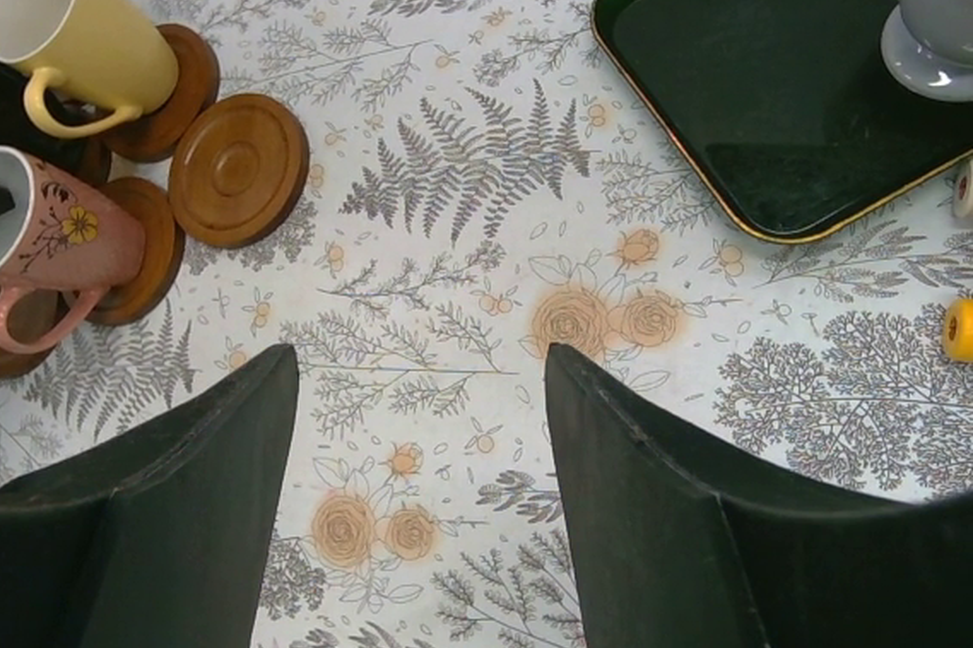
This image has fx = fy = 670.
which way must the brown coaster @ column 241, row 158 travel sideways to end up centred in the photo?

right

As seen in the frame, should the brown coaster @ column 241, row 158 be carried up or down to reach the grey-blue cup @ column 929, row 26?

up

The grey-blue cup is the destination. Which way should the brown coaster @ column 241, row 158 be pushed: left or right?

right

